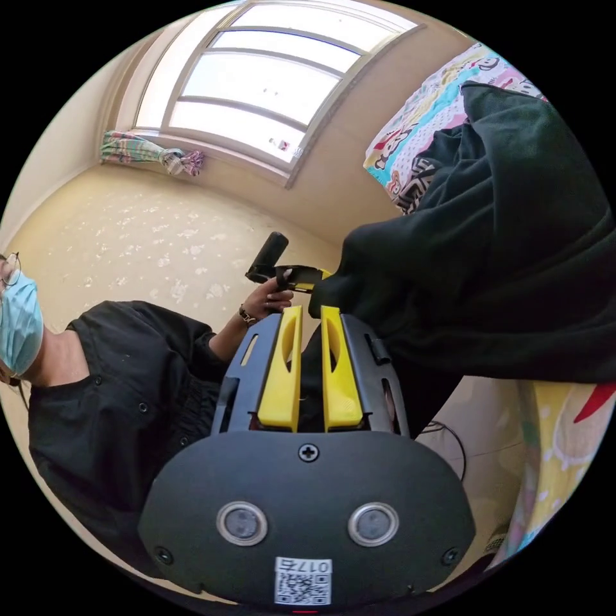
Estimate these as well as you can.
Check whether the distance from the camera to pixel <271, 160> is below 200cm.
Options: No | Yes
Yes
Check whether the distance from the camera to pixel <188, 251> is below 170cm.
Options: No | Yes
Yes
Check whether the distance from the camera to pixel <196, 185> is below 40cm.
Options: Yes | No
No
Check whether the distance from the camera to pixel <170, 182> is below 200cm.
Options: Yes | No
Yes
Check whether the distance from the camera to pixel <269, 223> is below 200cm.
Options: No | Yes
Yes
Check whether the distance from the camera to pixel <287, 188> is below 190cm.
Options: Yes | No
Yes
